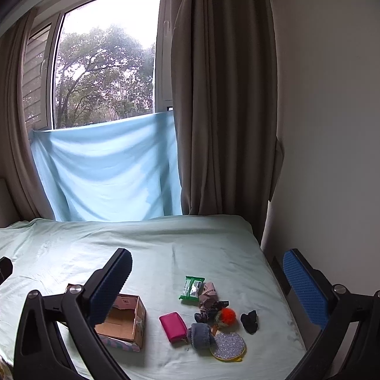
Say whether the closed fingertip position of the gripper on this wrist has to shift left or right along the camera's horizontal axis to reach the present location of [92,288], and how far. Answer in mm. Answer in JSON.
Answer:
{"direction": "left", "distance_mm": 60}

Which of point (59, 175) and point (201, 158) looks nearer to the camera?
point (201, 158)

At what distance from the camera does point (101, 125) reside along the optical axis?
103.7cm

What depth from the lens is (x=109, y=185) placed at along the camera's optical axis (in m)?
1.19

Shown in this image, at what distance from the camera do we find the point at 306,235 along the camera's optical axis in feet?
2.11

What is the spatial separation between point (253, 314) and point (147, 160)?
1.03 m

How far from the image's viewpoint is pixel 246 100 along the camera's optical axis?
847 mm

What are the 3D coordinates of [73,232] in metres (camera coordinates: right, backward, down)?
(-0.750, -0.951, 0.258)

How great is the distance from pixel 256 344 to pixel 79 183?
1411mm

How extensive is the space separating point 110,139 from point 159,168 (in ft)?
1.28

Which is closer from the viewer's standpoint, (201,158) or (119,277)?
(119,277)

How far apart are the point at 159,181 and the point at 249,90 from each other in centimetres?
80.3

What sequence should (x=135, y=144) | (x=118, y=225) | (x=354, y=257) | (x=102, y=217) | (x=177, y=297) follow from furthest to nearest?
(x=102, y=217), (x=135, y=144), (x=118, y=225), (x=177, y=297), (x=354, y=257)

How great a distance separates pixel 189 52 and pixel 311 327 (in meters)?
1.41

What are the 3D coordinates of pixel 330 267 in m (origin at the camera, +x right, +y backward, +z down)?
(0.514, -0.465, 0.283)

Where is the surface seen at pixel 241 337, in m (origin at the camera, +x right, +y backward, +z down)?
(0.149, -0.401, 0.457)

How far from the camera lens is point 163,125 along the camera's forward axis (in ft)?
3.49

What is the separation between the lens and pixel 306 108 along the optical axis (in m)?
0.59

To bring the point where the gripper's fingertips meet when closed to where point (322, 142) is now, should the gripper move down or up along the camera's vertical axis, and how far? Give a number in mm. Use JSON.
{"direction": "up", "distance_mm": 233}

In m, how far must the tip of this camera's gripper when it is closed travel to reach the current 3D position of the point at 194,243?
0.77

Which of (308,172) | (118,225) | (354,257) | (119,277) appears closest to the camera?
(119,277)

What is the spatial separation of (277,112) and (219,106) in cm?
30.5

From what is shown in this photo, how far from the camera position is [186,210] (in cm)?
109.1

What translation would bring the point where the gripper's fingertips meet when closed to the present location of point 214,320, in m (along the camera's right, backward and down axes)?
(0.060, -0.343, 0.379)

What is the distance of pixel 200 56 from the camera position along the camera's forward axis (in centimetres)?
69.6

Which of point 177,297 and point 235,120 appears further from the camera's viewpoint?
point 235,120

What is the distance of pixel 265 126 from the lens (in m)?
0.87
